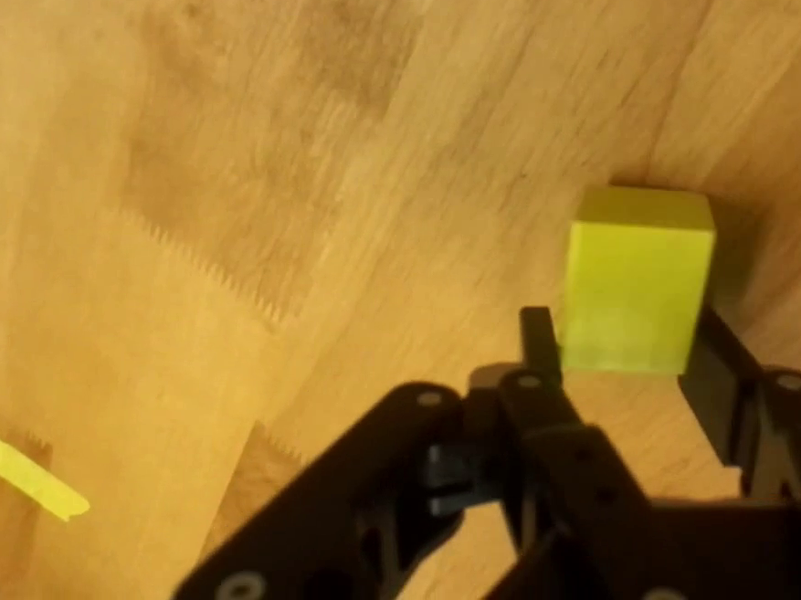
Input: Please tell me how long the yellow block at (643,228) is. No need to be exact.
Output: 42 millimeters
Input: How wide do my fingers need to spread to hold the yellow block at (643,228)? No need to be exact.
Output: 28 millimeters
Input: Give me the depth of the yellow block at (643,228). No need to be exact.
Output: 133 millimeters
